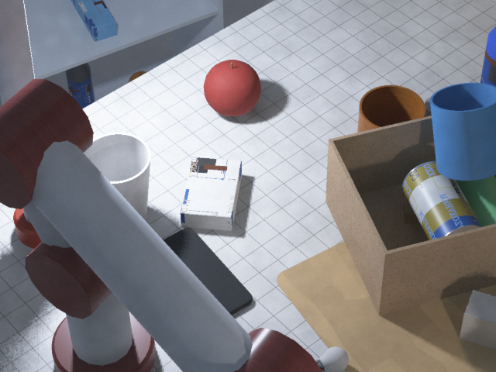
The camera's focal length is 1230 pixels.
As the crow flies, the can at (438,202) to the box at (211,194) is 1 ft.
